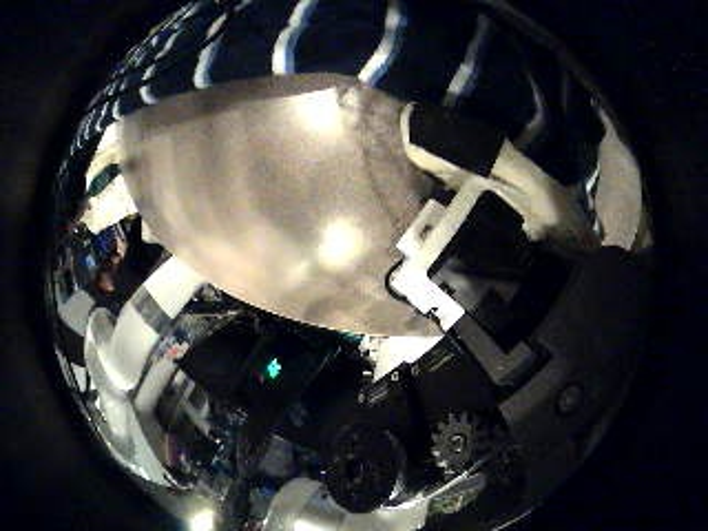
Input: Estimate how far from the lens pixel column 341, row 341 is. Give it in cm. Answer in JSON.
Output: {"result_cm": 29.4}
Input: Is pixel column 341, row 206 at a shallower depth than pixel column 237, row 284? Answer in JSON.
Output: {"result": true}
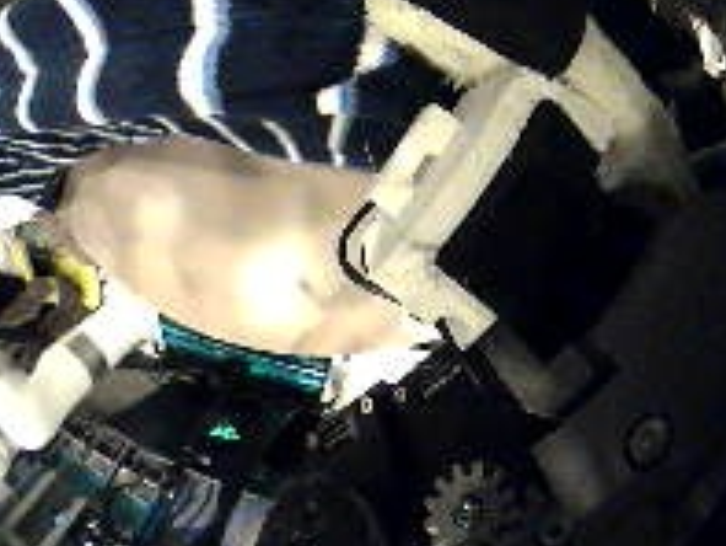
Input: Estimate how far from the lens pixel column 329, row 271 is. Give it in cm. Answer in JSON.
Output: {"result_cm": 29.2}
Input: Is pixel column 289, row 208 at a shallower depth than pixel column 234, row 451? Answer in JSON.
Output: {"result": true}
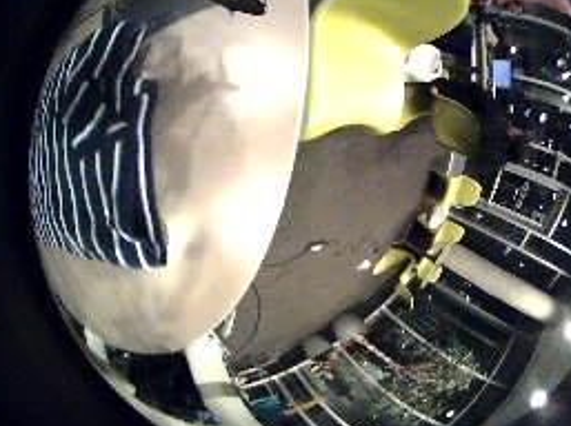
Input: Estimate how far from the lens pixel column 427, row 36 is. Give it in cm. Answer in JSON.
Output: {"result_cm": 22.8}
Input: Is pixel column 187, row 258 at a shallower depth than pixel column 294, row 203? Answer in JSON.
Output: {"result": true}
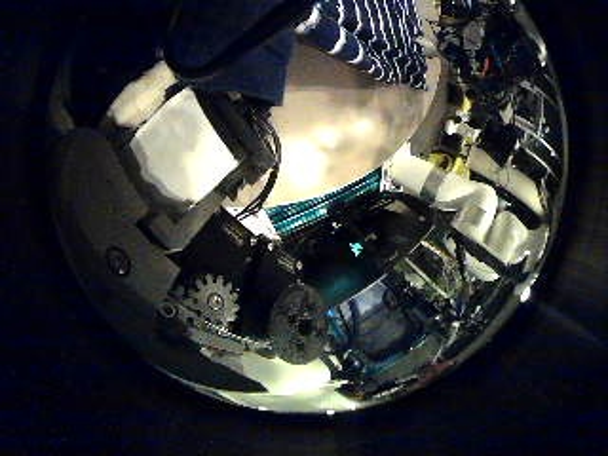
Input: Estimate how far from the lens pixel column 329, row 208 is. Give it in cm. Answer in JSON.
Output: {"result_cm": 35.1}
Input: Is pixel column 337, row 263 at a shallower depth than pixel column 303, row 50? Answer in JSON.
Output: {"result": false}
